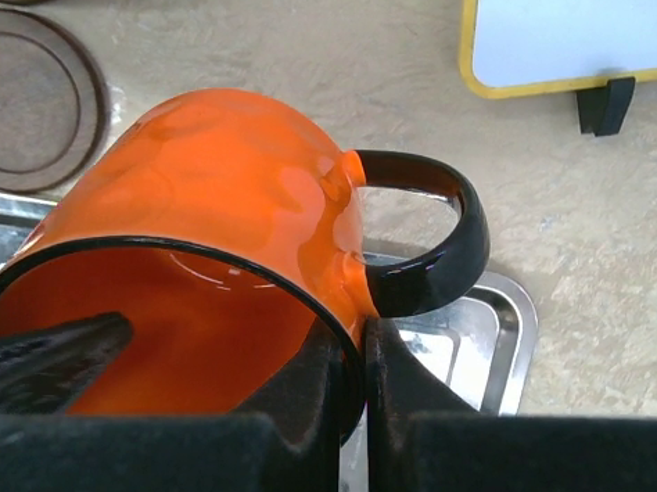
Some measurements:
How far from the camera would you say the bench near column 628, row 268 is?
[1] 0.484 m
[2] 0.314 m
[3] 0.745 m
Answer: [2]
Say the depth of the brown coaster near column 13, row 99.
[1] 0.587 m
[2] 0.285 m
Answer: [2]
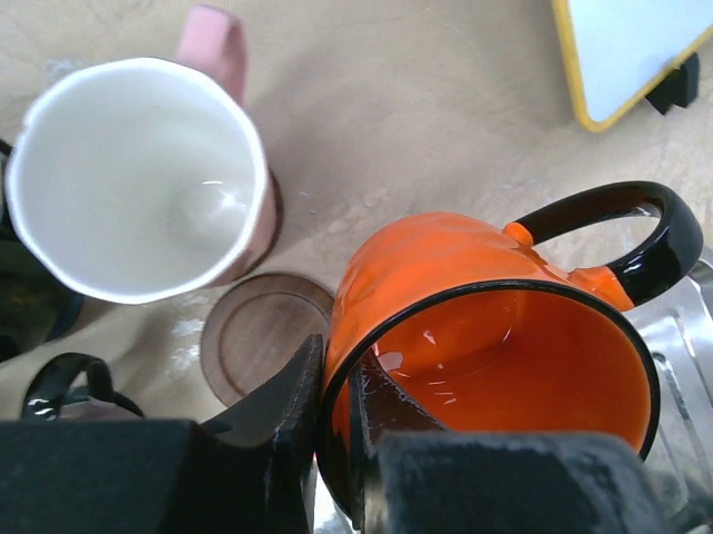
How far from the camera would you say the spot at column 313, row 306 is?
[1] 0.462 m
[2] 0.149 m
[3] 0.813 m
[4] 0.263 m
Answer: [4]
Say the depth of the pinkish-white cup near column 134, row 178.
[1] 0.091 m
[2] 0.200 m
[3] 0.439 m
[4] 0.042 m
Answer: [2]
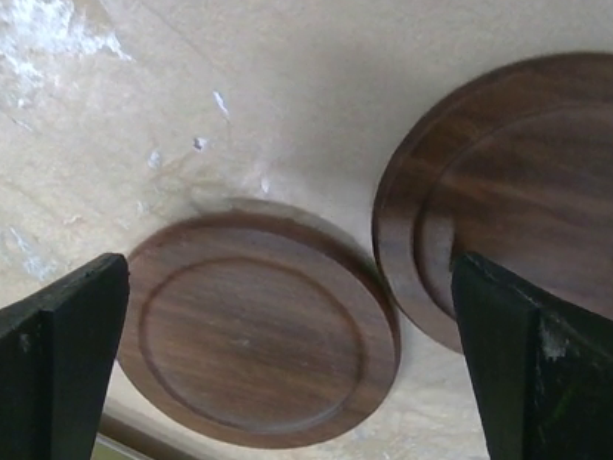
How far from the camera would you say the dark brown coaster near column 254, row 327 is?
[1] 0.803 m
[2] 0.176 m
[3] 0.376 m
Answer: [2]
Say the depth of the spot at column 392, row 113.
[1] 0.140 m
[2] 0.225 m
Answer: [1]
